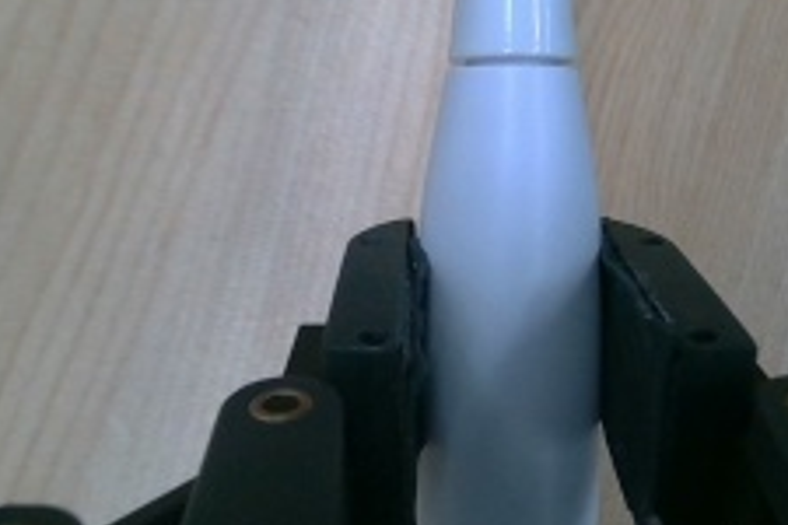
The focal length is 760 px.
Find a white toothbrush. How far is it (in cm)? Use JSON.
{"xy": [509, 348], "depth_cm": 9.3}
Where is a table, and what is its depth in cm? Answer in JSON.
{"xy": [33, 85], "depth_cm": 15.4}
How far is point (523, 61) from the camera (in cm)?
9.4
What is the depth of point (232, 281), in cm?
14.9
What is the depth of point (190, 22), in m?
0.155
